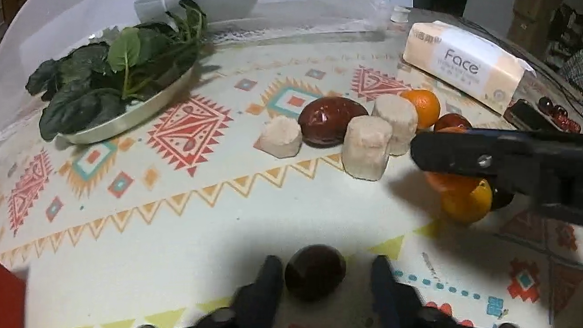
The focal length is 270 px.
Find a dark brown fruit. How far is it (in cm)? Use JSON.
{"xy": [314, 273], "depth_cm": 11.0}
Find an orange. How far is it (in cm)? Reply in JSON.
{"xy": [424, 99], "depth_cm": 18.6}
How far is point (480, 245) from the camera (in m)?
0.148
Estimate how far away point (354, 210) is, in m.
0.155
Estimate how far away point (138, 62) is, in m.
0.164
